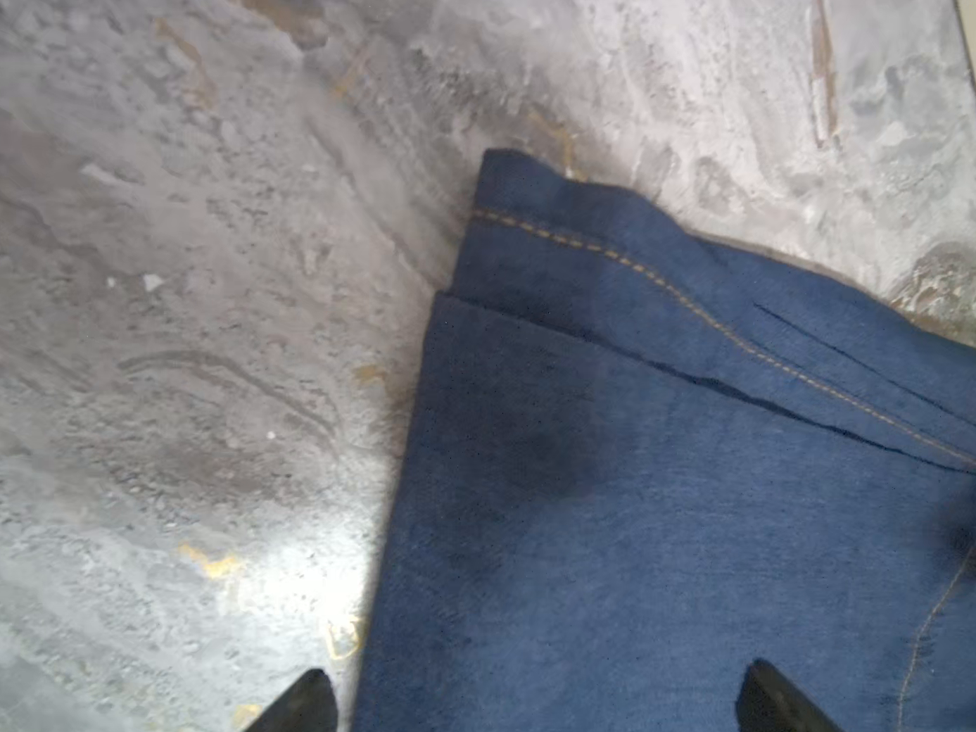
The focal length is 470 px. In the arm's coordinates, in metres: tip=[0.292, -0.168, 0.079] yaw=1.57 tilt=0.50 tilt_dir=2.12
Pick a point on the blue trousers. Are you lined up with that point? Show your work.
Blue trousers: pixel (715, 472)
Going straight down, the gripper lands at: (462, 560)
Gap right in the picture ≈ 0.088 m
Gap up in the picture ≈ 0.016 m
Picture right, in the arm's axes = (cos(yaw), sin(yaw)) = (cos(1.57), sin(1.57)) = (0.001, 1.000)
Picture up, in the arm's axes = (-sin(yaw), cos(yaw)) = (-1.000, 0.001)
Move = gap right × picture right + gap up × picture up = 0.088 × (0.001, 1.000) + 0.016 × (-1.000, 0.001) = (-0.016, 0.088) m
Goal = tip + move = (0.292, -0.168) + (-0.016, 0.088) = (0.276, -0.080) m
Length of the move = √((-0.016)² + 0.088²) = 0.089 m
Lined up (within 0.02 m)? 0.089 ≥ 0.02, so no
